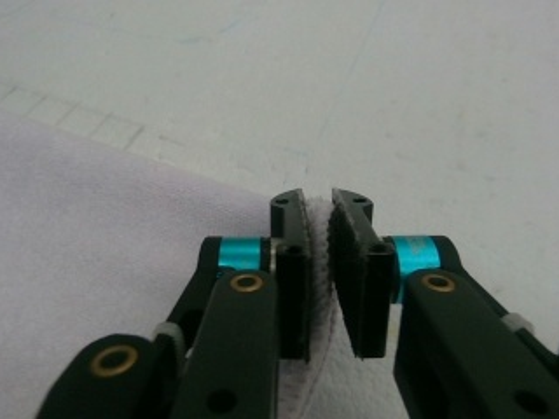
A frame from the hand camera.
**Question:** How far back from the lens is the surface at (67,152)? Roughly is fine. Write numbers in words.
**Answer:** six inches

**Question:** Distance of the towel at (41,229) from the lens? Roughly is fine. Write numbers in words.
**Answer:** six inches

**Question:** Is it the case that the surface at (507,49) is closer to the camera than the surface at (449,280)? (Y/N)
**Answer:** N

